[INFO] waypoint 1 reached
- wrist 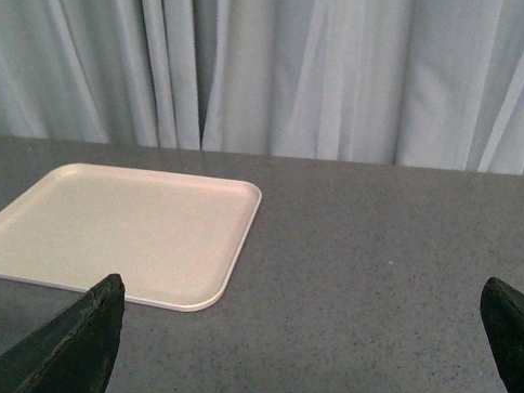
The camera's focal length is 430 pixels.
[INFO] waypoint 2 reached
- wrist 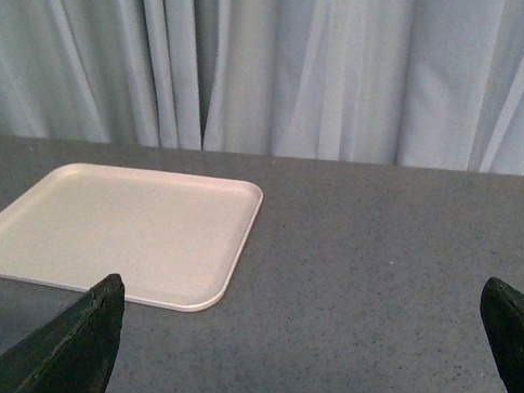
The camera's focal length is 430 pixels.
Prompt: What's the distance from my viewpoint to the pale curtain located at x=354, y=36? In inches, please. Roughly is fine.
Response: ~22 in

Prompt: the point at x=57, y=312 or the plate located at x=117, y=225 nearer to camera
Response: The point at x=57, y=312

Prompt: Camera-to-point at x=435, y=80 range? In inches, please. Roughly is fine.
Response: ~22 in

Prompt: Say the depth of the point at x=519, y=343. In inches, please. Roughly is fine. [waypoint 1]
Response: ~3 in

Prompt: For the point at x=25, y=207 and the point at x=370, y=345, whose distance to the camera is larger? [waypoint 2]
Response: The point at x=25, y=207

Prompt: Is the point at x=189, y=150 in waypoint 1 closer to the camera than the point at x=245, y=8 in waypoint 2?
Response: No

